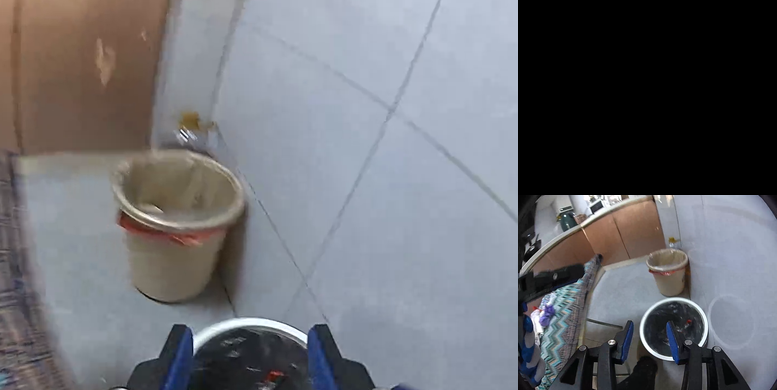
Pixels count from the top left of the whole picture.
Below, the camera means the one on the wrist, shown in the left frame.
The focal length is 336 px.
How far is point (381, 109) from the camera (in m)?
0.356
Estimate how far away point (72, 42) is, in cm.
73.8
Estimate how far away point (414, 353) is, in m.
0.339
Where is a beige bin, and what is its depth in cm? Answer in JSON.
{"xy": [177, 227], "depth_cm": 58.5}
